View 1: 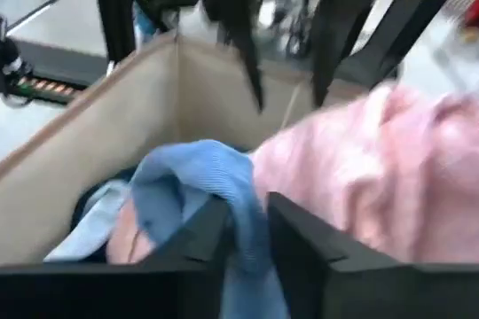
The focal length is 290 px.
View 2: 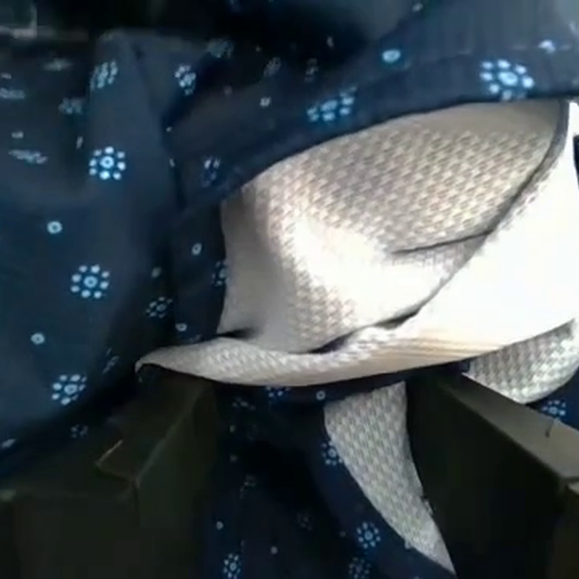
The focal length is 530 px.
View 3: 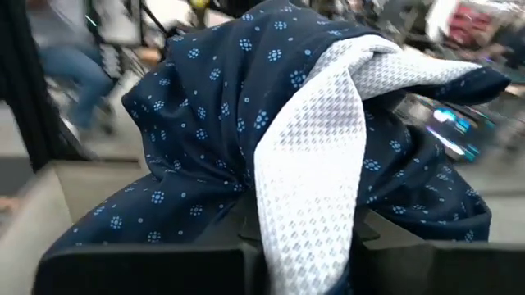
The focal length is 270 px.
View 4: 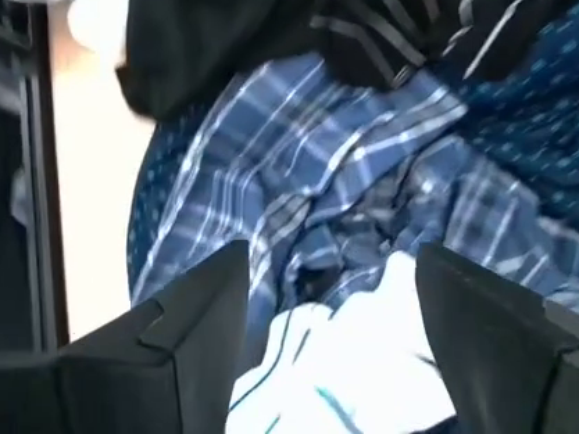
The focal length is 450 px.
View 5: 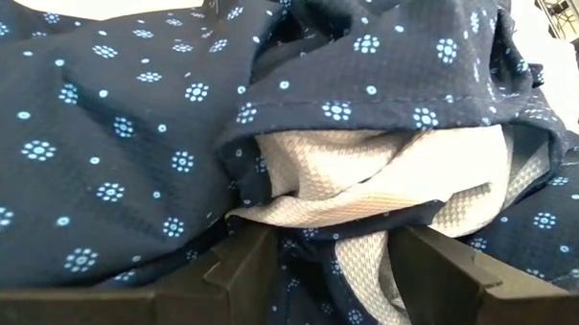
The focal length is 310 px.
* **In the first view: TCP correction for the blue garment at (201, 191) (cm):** left: 1.6, up: 0.7
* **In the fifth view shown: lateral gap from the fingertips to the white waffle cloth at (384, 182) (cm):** right: 1.0
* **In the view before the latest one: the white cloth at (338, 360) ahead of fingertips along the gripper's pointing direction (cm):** 8.6
